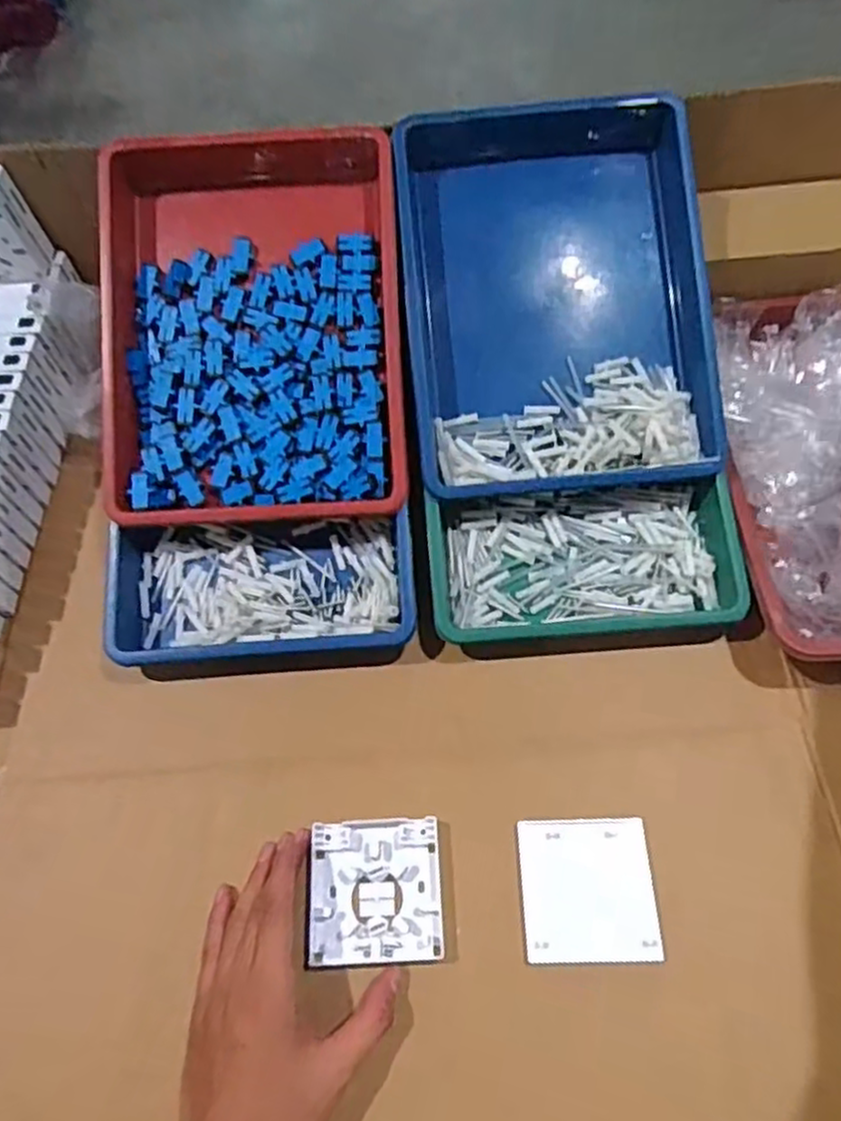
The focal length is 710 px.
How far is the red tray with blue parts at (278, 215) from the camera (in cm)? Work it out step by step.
Opposite edges: (259, 132), (256, 521)
Physical size ≈ 32.1 cm
Apparent size = √((259 - 256)² + (521 - 132)²) = 389 px
Distance from the camera = focal length · physical size / apparent size = 710 · 32.1 / 389 = 58.6 cm
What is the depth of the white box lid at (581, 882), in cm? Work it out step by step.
Opposite edges: (520, 894), (656, 894)
Physical size ≈ 9.0 cm
Apparent size = 656 - 520 = 136 px
Distance from the camera = focal length · physical size / apparent size = 710 · 9.0 / 136 = 47.0 cm
